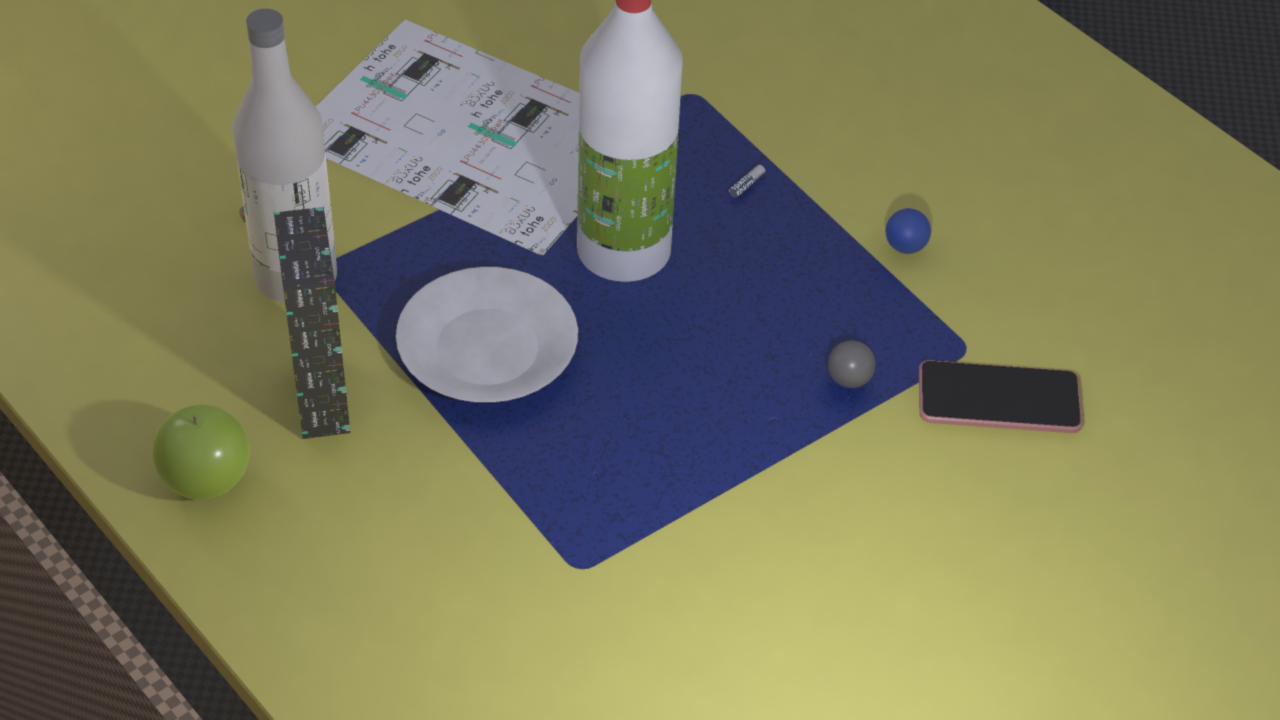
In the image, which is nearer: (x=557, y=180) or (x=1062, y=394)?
(x=1062, y=394)

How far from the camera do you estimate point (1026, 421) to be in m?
1.947

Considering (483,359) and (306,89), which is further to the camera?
(306,89)

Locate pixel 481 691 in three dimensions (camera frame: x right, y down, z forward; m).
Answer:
(-0.125, 0.262, 1.758)

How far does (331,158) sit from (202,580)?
0.502 m

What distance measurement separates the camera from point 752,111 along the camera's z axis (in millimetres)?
2212

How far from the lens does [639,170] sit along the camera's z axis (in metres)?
1.947

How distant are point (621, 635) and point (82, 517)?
1.326 m

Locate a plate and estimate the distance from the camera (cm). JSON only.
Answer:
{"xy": [487, 334], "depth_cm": 199.9}

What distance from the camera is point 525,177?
213.8cm

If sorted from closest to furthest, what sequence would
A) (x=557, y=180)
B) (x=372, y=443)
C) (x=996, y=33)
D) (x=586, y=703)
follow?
(x=586, y=703) → (x=372, y=443) → (x=557, y=180) → (x=996, y=33)

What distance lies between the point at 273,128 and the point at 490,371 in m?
0.288

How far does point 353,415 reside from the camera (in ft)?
6.361

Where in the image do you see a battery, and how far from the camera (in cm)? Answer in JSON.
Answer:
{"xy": [747, 181], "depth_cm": 213.1}

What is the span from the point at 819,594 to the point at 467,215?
1.734ft

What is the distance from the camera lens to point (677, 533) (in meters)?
1.866

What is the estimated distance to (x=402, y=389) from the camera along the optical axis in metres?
1.960

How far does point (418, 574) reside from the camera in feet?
6.004

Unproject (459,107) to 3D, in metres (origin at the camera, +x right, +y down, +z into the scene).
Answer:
(-0.179, -0.250, 2.200)
